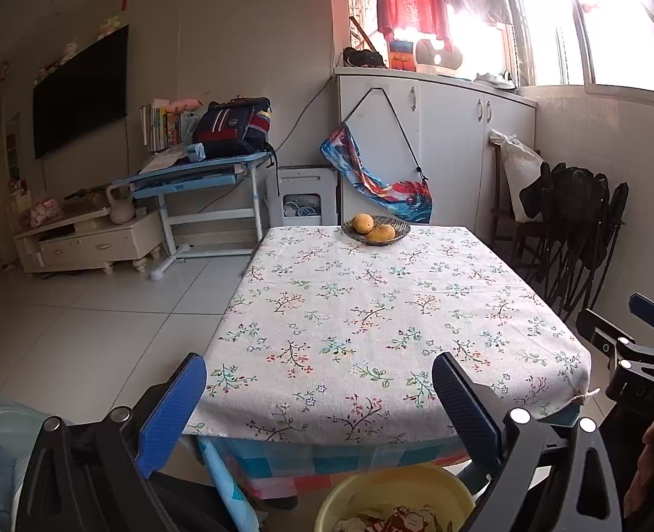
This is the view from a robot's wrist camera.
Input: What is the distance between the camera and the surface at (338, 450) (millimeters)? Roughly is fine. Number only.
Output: 263
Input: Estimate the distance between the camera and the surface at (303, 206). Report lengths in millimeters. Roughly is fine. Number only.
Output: 1450
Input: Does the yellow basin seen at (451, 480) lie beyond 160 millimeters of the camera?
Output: Yes
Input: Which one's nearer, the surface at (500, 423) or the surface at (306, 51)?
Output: surface at (500, 423)
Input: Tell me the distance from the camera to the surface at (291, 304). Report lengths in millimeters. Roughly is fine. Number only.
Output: 391
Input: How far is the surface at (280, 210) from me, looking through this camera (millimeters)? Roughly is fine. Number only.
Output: 1450
